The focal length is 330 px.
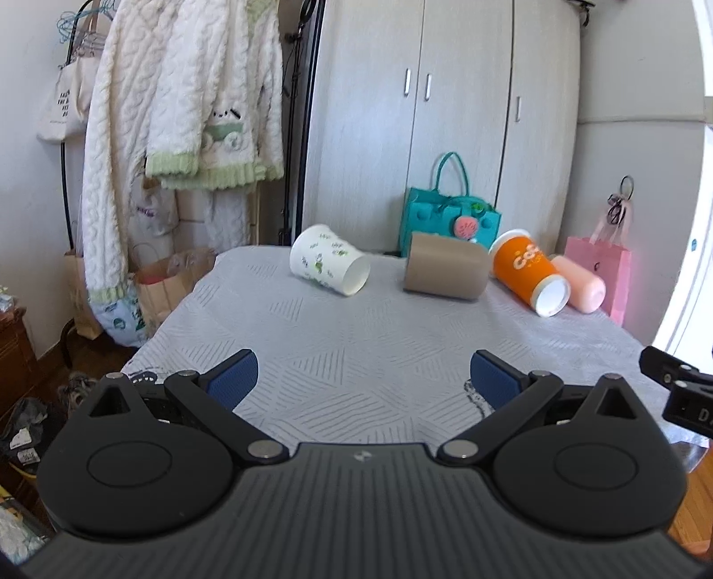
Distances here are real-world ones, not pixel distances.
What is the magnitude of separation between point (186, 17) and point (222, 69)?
0.539 ft

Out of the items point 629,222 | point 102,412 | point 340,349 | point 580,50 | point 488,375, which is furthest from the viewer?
point 580,50

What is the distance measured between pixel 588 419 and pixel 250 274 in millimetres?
406

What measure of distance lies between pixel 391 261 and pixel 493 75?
0.92 meters

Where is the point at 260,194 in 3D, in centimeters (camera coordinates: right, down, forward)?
(-38.0, -31.0, 119.2)

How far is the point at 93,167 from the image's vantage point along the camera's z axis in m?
0.59

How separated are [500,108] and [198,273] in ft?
3.88

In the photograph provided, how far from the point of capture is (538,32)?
88.4 cm

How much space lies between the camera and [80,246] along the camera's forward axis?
842 millimetres

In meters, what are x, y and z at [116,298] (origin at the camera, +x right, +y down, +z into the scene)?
(-0.670, 0.058, 0.730)

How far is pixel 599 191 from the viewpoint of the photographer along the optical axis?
0.97 meters

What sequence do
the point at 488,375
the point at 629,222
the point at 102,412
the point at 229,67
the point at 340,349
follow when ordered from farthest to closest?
1. the point at 629,222
2. the point at 229,67
3. the point at 340,349
4. the point at 488,375
5. the point at 102,412

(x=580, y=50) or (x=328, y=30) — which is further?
(x=580, y=50)

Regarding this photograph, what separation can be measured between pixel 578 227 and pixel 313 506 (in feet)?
4.57

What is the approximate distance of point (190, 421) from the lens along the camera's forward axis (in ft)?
0.24

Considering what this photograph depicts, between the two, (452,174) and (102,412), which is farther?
(452,174)

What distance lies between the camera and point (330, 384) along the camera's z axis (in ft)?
0.81

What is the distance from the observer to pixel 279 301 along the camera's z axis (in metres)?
0.36

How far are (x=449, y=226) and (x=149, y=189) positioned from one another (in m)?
1.05

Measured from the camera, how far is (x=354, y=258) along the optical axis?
372 mm

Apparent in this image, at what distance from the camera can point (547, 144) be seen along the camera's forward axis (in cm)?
106.7

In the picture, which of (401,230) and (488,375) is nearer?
(488,375)

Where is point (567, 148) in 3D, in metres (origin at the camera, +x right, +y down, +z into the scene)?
(0.835, -0.520, 1.078)
